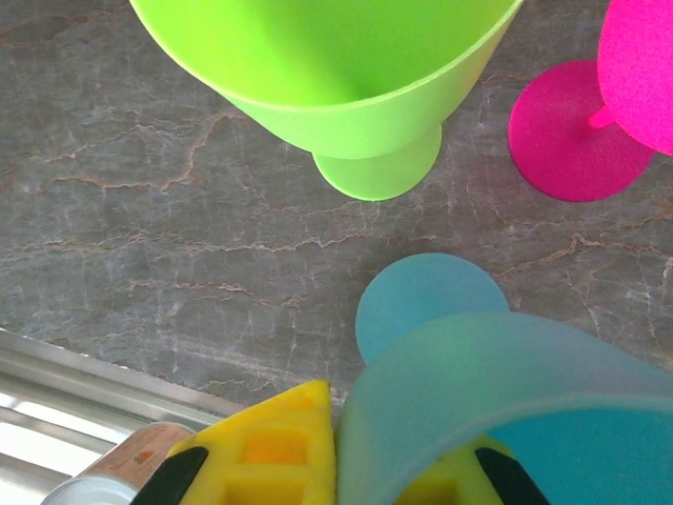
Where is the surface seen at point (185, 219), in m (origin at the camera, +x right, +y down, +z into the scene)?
(-0.095, -0.018, 0.252)

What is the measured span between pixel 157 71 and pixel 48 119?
0.266 ft

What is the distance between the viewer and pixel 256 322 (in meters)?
0.25

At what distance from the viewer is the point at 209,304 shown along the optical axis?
25.0 cm

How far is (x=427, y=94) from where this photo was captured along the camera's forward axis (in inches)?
2.97

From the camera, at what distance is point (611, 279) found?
0.22 m

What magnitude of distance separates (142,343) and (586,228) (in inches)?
10.57

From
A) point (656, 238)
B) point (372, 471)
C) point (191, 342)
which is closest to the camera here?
point (372, 471)

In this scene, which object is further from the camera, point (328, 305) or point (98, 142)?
point (98, 142)

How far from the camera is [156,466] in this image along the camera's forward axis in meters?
0.21

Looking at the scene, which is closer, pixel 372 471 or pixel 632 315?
pixel 372 471

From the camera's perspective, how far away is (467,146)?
22.8cm

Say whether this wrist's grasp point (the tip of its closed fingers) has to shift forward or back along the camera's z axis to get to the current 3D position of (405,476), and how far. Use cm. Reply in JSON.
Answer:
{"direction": "back", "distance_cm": 3.8}

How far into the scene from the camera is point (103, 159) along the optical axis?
0.852ft

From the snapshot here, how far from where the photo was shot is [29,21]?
0.876ft

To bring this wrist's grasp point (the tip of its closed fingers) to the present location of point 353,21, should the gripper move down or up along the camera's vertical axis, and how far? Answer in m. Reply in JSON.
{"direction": "up", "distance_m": 0.115}

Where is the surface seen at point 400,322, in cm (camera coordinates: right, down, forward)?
(2.8, 3.5, 19.6)

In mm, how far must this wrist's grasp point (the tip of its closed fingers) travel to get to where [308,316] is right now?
149

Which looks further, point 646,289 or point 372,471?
point 646,289

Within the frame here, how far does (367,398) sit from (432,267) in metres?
0.12

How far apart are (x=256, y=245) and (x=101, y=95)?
0.463ft

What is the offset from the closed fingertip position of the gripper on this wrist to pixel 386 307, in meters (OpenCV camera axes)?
(0.021, -0.007, 0.104)

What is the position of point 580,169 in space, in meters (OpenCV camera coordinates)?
(0.128, -0.042, 0.217)

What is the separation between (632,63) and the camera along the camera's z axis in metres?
0.12

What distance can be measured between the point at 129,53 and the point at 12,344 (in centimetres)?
20.7

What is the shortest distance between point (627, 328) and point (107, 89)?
33.6 cm

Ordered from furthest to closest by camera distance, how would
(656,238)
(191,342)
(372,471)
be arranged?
1. (191,342)
2. (656,238)
3. (372,471)
